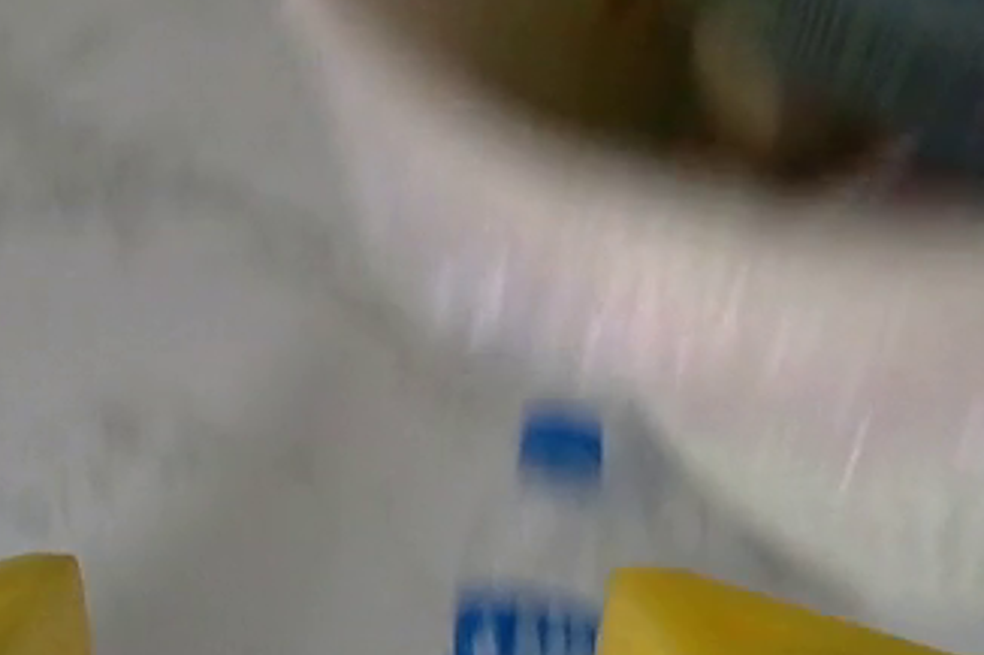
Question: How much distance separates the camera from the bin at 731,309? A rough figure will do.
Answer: 0.16 m

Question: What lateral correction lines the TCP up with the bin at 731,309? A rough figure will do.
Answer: 0.05 m to the right

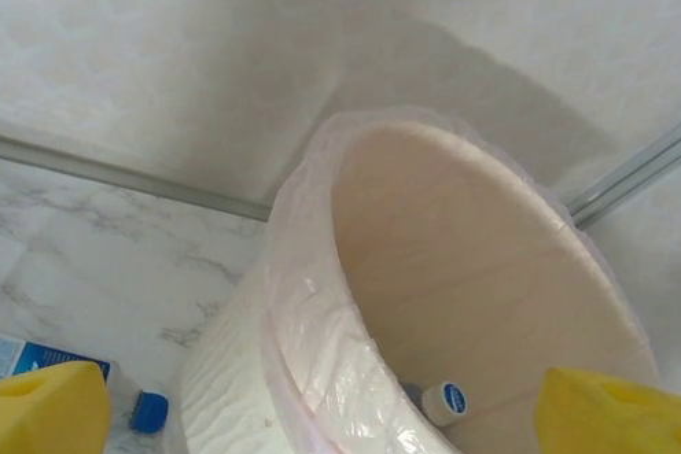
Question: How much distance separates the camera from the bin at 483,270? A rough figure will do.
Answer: 0.45 m

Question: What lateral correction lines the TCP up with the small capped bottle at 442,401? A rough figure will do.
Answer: 0.09 m to the right

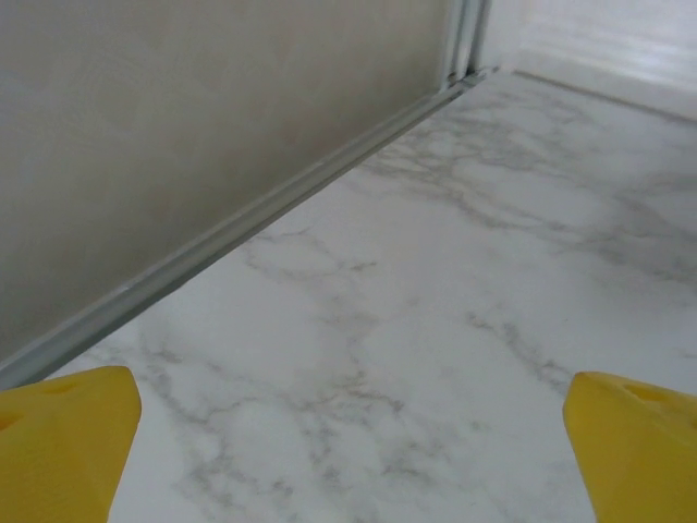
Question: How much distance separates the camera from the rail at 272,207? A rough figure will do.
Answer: 0.31 m

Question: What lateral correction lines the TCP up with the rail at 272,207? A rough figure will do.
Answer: 0.06 m to the left

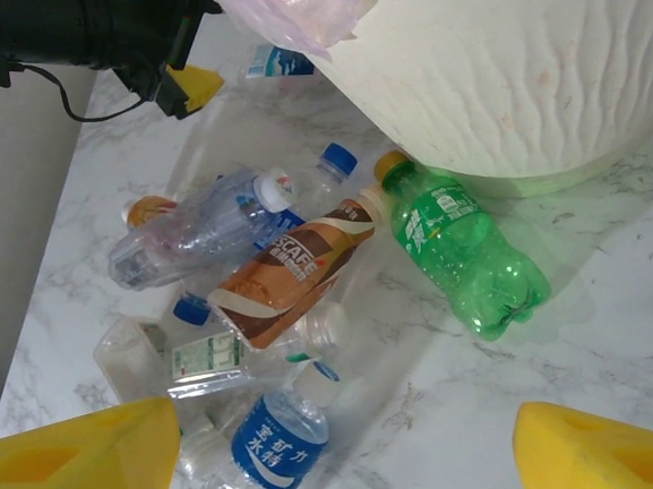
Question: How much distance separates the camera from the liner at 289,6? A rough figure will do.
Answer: 0.15 m

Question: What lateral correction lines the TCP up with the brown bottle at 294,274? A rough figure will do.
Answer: 0.04 m to the left

